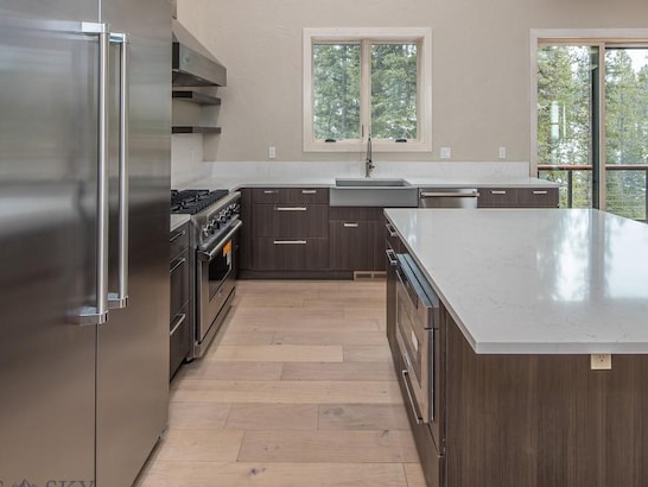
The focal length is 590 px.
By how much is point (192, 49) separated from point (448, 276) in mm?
2621

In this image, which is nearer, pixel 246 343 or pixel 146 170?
pixel 146 170

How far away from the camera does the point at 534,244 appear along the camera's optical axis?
217 cm

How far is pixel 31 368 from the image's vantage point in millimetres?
1260

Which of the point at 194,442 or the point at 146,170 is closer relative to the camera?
the point at 146,170

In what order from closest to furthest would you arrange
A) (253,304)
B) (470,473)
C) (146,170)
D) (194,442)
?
(470,473)
(146,170)
(194,442)
(253,304)

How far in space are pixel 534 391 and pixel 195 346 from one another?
7.26 ft

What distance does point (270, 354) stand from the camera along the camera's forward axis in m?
3.50

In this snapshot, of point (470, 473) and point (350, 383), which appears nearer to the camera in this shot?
point (470, 473)

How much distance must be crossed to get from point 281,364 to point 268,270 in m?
2.19

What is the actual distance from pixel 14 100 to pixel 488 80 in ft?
17.9

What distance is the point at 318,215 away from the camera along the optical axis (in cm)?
539

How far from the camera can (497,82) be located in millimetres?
5912

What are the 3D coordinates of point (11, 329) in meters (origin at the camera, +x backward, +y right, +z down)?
(-1.18, -0.62, 0.17)

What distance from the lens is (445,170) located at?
19.7 feet

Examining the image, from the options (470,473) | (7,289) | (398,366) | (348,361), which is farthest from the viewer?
(348,361)

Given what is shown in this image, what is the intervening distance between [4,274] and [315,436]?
1619mm

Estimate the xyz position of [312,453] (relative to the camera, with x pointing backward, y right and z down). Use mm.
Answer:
(-2327, -44, 822)

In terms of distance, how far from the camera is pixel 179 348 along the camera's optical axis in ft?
9.93

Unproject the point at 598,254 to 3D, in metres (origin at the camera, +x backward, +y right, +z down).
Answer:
(-1.95, 0.91, 0.04)

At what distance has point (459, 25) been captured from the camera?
586 cm

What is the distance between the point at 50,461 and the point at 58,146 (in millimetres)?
712

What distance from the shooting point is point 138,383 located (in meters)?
2.00
